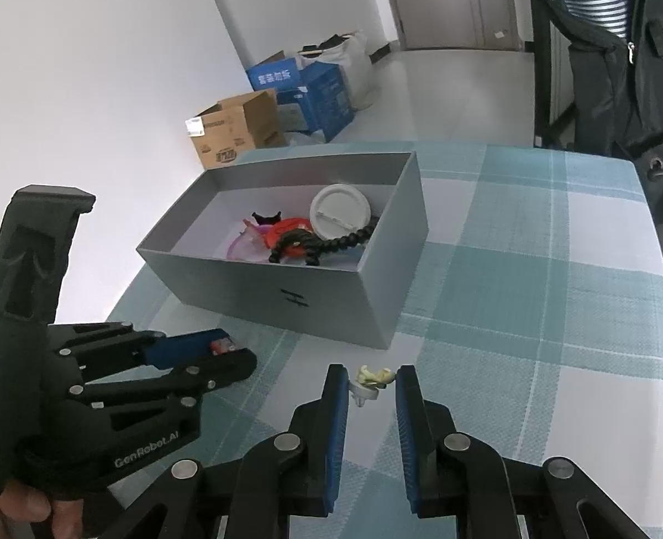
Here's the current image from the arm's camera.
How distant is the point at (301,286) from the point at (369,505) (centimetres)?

10.5 centimetres.

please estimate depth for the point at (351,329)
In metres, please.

0.172 metres.

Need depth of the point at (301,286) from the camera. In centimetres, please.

15.8 centimetres.

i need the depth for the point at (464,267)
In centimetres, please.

19.6 centimetres.

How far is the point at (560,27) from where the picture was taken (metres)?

0.214 metres.

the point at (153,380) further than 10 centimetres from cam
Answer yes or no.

Yes.

